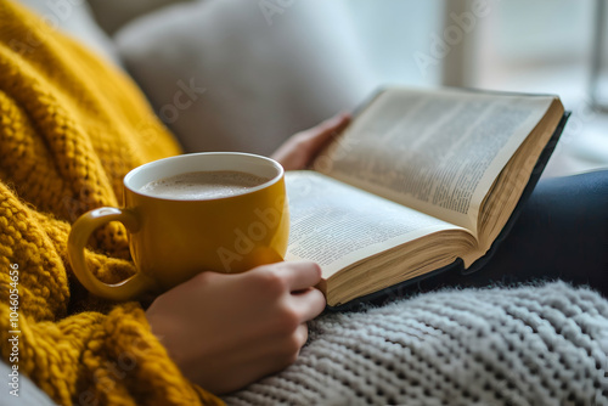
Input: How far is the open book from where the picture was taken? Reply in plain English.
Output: 0.550 m from the camera.
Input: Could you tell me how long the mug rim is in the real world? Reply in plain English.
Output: About 0.087 m, I think.
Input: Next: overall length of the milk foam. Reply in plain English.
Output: Maybe 0.073 m.
